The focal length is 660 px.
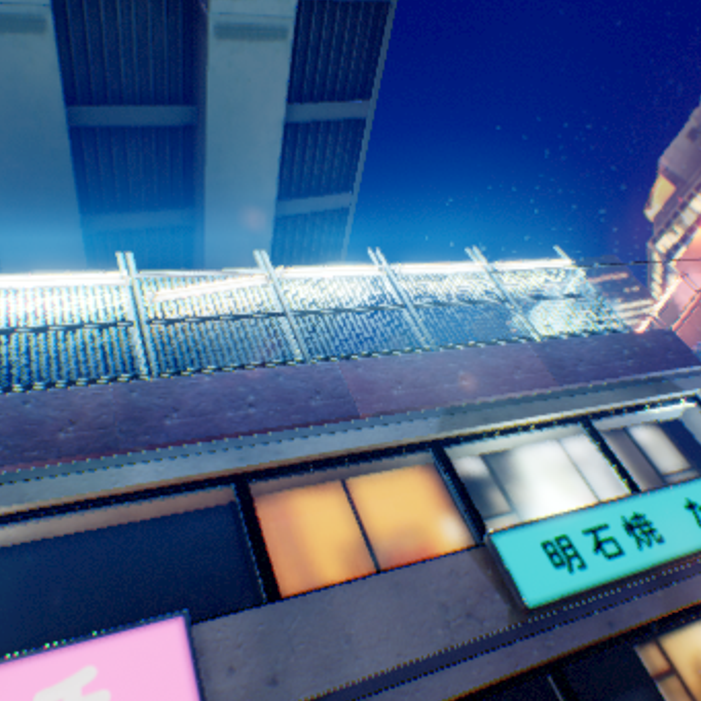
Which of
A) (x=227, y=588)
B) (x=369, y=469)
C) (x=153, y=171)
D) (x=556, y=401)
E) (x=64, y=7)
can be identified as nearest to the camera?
(x=227, y=588)

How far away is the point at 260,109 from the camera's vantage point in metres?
17.3

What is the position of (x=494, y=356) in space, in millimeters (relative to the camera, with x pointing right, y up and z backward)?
(2312, -67, -10438)

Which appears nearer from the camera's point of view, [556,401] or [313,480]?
[313,480]

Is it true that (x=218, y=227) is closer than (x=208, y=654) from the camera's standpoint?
No

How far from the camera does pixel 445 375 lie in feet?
32.3

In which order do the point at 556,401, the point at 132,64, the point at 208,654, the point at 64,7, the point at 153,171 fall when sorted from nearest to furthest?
1. the point at 208,654
2. the point at 556,401
3. the point at 64,7
4. the point at 132,64
5. the point at 153,171

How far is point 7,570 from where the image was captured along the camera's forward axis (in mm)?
7071

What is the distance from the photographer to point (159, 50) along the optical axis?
55.3 feet

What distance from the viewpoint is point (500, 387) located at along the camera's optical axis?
9966 mm

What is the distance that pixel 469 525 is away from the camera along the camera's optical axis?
8928 millimetres

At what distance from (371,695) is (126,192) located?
16.8m

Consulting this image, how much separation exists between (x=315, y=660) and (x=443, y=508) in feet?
9.83

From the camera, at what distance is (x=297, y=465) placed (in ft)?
26.9

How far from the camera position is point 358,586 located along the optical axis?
7199 mm

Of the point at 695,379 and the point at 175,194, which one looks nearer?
the point at 695,379

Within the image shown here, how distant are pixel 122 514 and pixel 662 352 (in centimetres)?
941

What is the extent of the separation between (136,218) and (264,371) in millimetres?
12924

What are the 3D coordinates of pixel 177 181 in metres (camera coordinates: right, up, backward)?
(-5.21, 5.18, -19.92)

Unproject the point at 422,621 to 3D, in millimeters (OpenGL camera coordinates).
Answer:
(774, -2839, -7110)

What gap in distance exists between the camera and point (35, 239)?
17907mm

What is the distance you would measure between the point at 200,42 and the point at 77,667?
14867 millimetres

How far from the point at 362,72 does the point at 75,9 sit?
8.07 m
